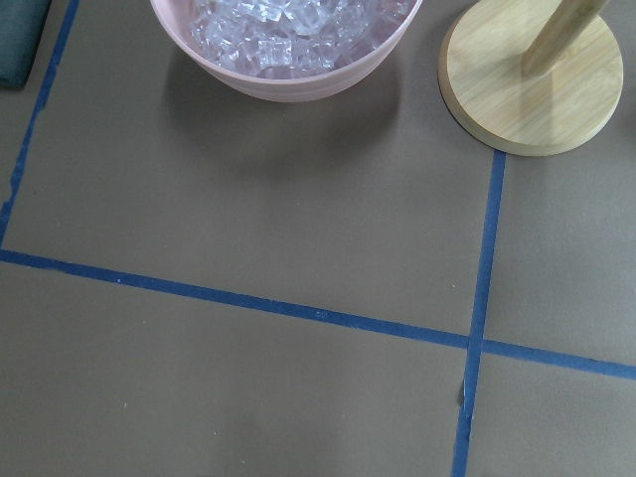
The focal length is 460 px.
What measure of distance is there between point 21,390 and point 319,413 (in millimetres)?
237

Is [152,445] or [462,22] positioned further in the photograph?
[462,22]

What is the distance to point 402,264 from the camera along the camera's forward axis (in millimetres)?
367

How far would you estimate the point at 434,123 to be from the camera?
1.271 ft

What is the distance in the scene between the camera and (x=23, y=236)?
0.385 metres

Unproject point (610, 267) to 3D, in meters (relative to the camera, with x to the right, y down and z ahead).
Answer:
(0.229, 0.024, 0.360)

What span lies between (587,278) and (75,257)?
41.3 cm

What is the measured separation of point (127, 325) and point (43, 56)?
25.9 cm

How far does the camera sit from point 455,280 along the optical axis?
36.3cm

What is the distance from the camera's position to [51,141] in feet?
1.313

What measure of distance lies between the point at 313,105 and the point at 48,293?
0.885 ft

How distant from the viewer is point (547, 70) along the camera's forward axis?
37.1 centimetres

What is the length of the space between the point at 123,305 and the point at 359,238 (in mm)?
198

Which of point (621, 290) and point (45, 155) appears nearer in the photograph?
point (621, 290)

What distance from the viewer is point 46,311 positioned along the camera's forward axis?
1.224 feet

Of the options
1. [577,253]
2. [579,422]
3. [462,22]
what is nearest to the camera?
[579,422]

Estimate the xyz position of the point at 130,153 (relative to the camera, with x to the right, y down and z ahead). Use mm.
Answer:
(-162, -72, 395)

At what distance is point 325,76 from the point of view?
11.95 inches

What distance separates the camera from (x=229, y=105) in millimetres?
399

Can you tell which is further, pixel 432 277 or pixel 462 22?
pixel 462 22

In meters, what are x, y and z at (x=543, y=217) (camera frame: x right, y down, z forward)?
(0.180, -0.016, 0.369)

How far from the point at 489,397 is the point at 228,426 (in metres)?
0.199

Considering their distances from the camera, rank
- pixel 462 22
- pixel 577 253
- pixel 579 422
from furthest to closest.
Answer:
pixel 462 22 → pixel 577 253 → pixel 579 422
